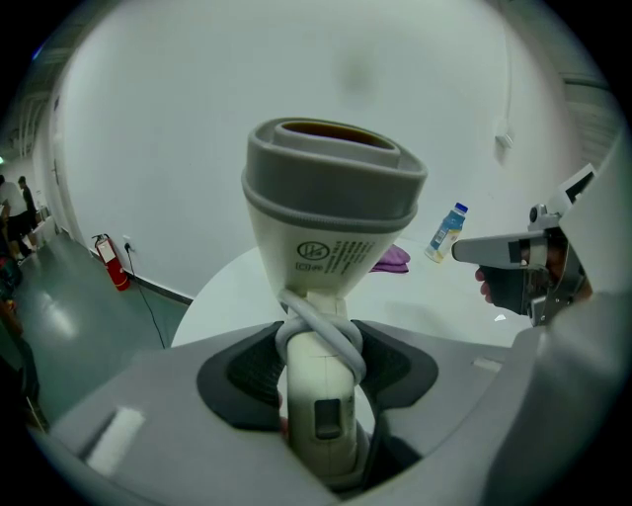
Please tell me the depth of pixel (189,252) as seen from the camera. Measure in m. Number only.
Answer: 0.588
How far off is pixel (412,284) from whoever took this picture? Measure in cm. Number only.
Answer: 29.2
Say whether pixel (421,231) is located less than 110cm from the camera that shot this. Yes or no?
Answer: yes
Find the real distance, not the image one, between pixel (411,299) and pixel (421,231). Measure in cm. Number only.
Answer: 38.5
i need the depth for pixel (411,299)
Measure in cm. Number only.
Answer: 25.1
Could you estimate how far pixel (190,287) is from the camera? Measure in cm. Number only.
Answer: 72.5
